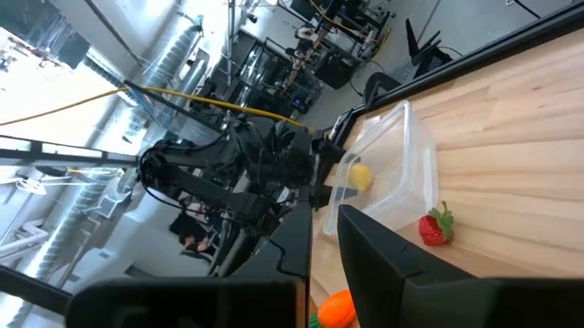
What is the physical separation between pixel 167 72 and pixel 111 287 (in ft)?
15.082

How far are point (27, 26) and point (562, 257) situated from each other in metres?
3.074

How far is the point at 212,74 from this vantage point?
14.316 ft

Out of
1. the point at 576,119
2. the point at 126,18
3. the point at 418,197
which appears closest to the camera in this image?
the point at 576,119

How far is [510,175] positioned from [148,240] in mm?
4487

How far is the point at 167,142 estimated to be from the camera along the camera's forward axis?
2.141ft

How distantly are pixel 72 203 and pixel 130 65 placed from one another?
1.929 m

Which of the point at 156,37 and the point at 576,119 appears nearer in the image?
the point at 576,119

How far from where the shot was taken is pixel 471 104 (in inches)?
15.23

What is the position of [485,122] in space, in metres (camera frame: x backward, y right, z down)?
(-0.346, 0.231, -0.052)

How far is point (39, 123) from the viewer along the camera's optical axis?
9.271ft

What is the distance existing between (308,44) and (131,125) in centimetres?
274.6

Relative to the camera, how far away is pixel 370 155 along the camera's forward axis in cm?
50.1

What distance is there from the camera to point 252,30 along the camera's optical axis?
14.364 ft

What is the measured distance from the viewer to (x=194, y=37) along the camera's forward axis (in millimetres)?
4247

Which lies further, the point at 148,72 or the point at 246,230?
the point at 148,72

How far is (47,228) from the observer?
3.639 m

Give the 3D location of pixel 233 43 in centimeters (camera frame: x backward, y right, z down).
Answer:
(-438.2, -84.4, -183.8)

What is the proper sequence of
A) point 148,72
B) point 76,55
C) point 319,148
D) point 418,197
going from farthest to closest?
point 148,72
point 76,55
point 319,148
point 418,197

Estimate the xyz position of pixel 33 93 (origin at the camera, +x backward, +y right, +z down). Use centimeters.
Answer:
(-260.3, -227.9, -65.4)

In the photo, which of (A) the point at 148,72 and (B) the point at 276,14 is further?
(B) the point at 276,14

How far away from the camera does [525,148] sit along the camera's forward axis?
28.0 centimetres

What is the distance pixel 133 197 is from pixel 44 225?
3.405 ft
